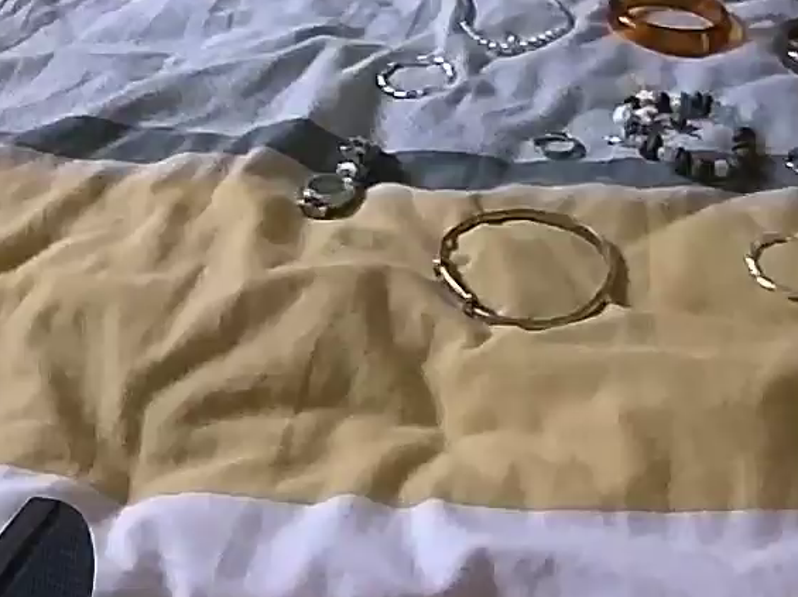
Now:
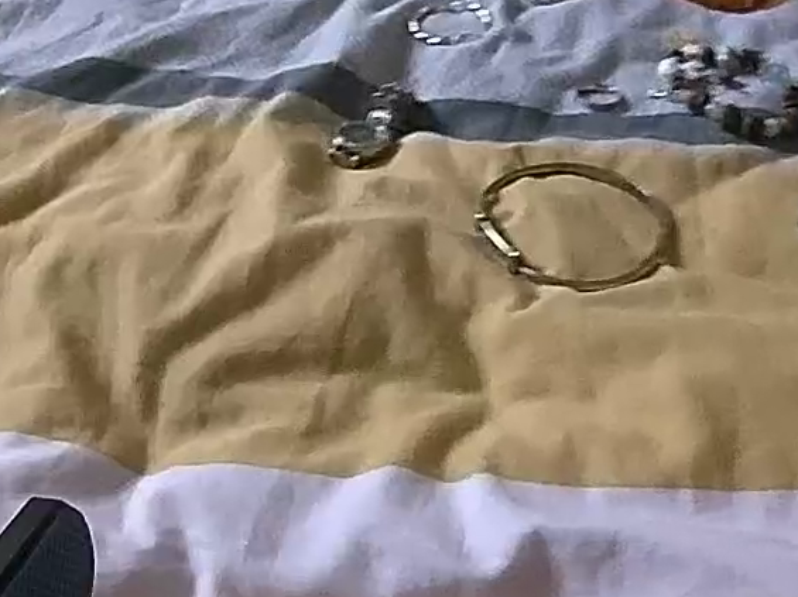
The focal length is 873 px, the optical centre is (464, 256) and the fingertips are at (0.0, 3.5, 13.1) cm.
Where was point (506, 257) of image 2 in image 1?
[461, 299]
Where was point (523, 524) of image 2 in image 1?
[469, 545]
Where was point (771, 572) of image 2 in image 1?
[701, 586]
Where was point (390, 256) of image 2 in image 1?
[353, 300]
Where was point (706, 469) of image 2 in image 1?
[642, 493]
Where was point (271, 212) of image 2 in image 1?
[244, 261]
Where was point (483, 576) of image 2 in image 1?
[432, 593]
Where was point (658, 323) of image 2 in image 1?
[602, 358]
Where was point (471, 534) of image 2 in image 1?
[421, 554]
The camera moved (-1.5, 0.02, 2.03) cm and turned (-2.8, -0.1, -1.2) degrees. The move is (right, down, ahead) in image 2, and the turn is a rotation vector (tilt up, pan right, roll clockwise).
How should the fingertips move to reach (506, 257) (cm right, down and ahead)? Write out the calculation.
In image 1: (461, 299)
Lens distortion: small
Without the rotation = (461, 299) rotated by (2.8, 0.1, 1.2) degrees = (462, 256)
Disparity in x = 462 − 506 = -44 px
Pixels from centre = 462 − 464 = -2 px
Depth = (focal length × move right − pixels from centre × move ahead) ÷ disparity = (873 × (-1.5) − (-2) × 2.03) ÷ (-44) = (-1309.5 − (-4.06)) ÷ (-44) = -1305.44 ÷ (-44) = 29.7 cm
Right of the camera = (x − centre x) × depth ÷ focal length = (506 − 464) × 29.7 ÷ 873 = 1.4 cm
Down from the camera = (y − centre y) × depth ÷ focal length = (257 − 256) × 29.7 ÷ 873 = 0.0 cm
From the fingertips = (right, down, depth) − fingertips = (1.4, 0.0, 29.7) − (0.0, 3.5, 13.1) = (1.4, -3.5, 16.6) cm
Would the fingertips close on that exact spot? no
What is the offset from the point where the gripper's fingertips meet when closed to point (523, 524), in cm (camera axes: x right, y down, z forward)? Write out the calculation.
In image 1: (469, 545)
Lens distortion: small
Without the rotation = (469, 545) rotated by (2.8, 0.1, 1.2) degrees = (465, 498)
Disparity in x = 465 − 523 = -58 px
Pixels from centre = 465 − 464 = 1 px
Depth = (focal length × move right − pixels from centre × move ahead) ÷ disparity = (873 × (-1.5) − 1 × 2.03) ÷ (-58) = (-1309.5 − 2.03) ÷ (-58) = -1311.53 ÷ (-58) = 22.6 cm
Right of the camera ≈ 1.6 cm
Down from the camera ≈ 7.2 cm
From the fingertips = (right, down, depth) − fingertips = (1.6, 7.2, 22.6) − (0.0, 3.5, 13.1) = (1.6, 3.7, 9.5) cm
Would the fingertips close on that exact spot? no
